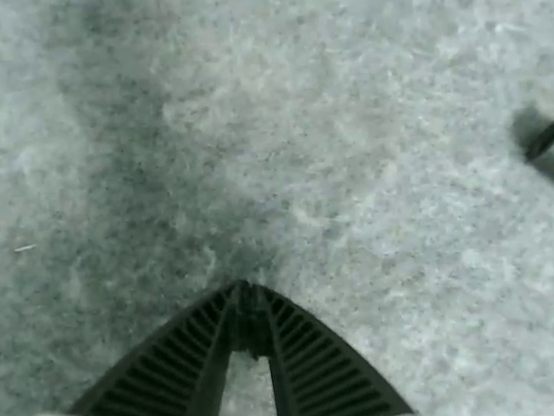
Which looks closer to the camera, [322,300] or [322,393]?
[322,393]

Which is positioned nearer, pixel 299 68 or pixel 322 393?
pixel 322 393

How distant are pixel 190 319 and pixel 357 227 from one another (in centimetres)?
5.9

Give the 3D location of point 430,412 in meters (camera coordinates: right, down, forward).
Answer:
(0.045, 0.060, 0.127)

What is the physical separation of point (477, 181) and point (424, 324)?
4.8 cm

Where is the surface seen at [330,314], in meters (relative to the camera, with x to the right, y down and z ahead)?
(0.016, 0.032, 0.132)

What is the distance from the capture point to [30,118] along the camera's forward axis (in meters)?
0.144

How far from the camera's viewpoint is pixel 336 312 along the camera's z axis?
0.132 m

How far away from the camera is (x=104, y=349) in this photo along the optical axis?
13.2 cm

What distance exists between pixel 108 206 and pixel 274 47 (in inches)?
2.97

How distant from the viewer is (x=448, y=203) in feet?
0.452

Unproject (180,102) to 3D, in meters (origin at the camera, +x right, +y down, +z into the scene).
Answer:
(-0.032, -0.035, 0.144)

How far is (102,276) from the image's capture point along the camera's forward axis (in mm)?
135

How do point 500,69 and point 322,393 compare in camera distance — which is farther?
point 500,69

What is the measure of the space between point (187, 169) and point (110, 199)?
0.026 m

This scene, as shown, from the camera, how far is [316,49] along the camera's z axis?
0.484 feet

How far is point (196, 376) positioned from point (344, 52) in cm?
11.1

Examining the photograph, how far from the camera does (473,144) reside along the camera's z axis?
5.56 inches

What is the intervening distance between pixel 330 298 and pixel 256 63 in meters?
0.080

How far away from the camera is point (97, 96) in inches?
5.72

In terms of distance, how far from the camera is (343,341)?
99mm
